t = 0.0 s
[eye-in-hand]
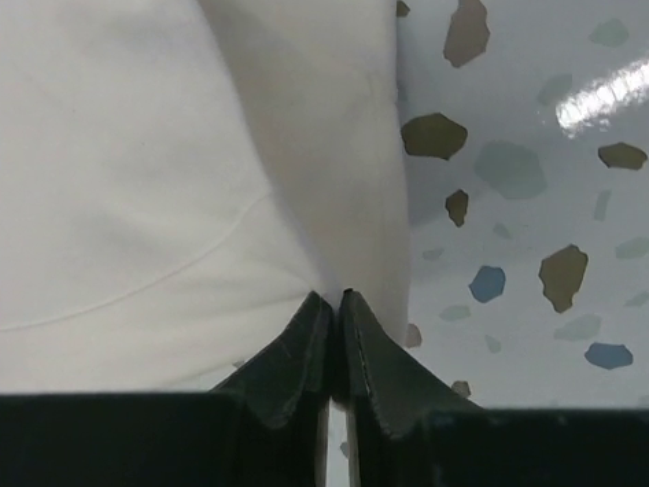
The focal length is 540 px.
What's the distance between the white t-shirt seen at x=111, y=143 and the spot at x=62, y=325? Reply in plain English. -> Approximately 3.7 inches.
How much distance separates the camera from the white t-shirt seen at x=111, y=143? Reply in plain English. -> The depth is 7.9 inches.
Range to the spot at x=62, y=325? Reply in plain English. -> Looks like 9.7 inches.
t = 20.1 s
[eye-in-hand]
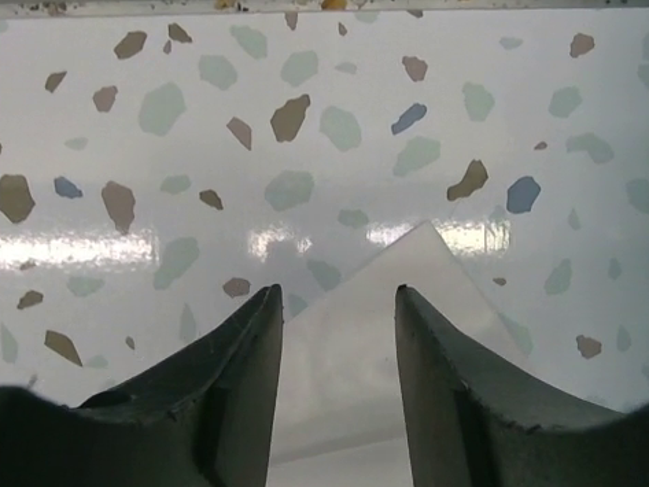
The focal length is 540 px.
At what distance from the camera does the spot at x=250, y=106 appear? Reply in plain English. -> The spot at x=250, y=106 sits about 8.2 inches away.
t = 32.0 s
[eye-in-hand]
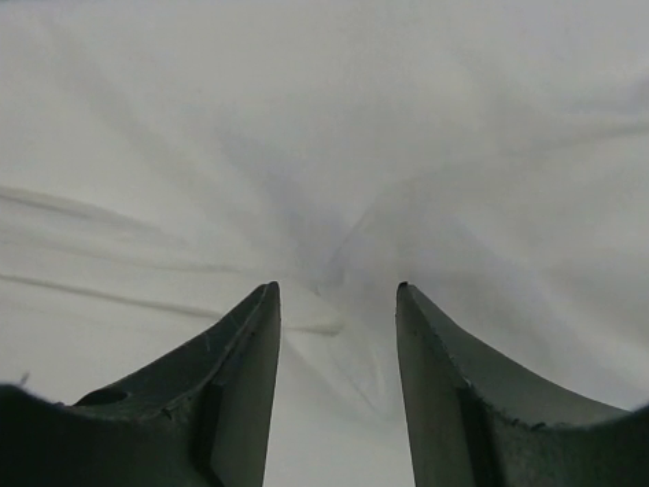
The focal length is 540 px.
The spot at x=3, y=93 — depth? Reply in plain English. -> Around 9.4 inches.
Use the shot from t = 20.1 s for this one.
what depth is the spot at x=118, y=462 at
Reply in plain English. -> It's about 2.0 inches away.
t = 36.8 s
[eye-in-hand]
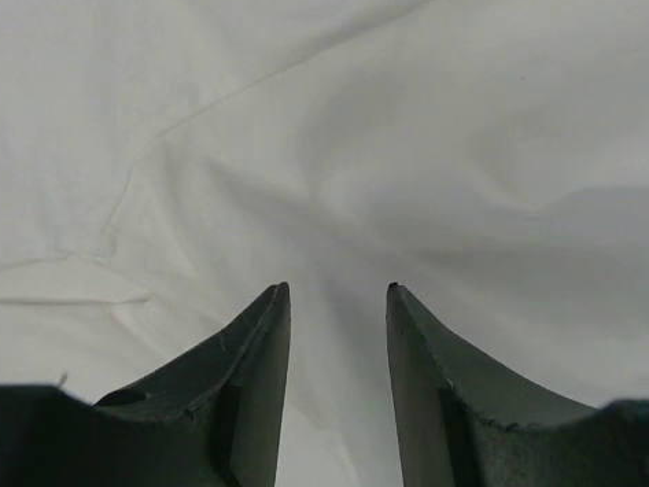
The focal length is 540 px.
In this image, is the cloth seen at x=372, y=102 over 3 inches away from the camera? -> Yes.
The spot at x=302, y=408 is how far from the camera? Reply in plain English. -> Approximately 8.6 inches.
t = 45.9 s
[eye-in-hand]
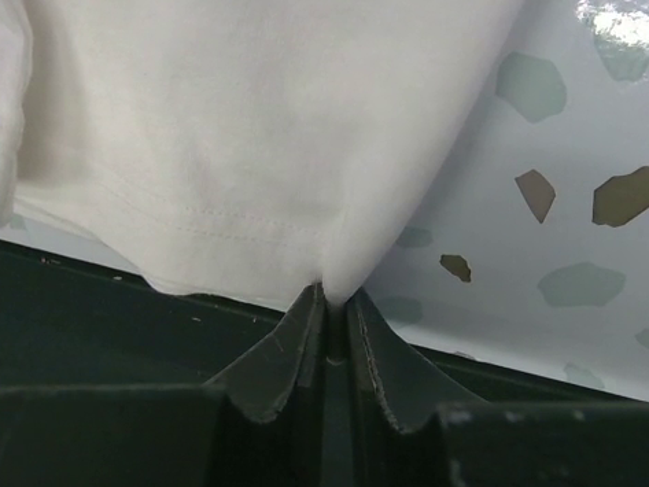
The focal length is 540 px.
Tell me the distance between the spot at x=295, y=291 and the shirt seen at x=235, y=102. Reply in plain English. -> About 2.2 inches apart.
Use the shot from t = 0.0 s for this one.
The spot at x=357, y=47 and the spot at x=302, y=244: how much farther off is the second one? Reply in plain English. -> Estimated 1.3 inches.
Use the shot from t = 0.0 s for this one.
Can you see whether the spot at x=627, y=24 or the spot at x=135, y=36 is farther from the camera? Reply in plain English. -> The spot at x=135, y=36.
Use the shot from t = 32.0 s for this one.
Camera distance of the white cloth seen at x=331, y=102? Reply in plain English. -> 8.0 inches.
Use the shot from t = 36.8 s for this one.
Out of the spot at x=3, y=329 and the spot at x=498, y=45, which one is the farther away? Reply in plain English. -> Looks like the spot at x=3, y=329.
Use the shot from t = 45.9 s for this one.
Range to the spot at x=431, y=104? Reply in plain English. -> The depth is 4.4 inches.
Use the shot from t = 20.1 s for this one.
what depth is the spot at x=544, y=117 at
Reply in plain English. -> 8.2 inches.
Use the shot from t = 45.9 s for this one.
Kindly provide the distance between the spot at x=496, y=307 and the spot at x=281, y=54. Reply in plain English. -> About 3.3 inches, straight-line.
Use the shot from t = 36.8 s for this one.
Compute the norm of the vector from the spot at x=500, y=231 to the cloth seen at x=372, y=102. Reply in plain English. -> They're about 2.4 inches apart.
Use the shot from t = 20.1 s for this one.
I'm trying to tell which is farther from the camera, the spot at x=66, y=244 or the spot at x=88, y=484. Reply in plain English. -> The spot at x=66, y=244, I'd say.
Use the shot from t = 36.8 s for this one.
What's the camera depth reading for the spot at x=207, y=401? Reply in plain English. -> I'd say 2.9 inches.
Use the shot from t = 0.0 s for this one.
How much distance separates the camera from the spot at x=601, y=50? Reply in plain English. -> I'd estimate 5.9 inches.
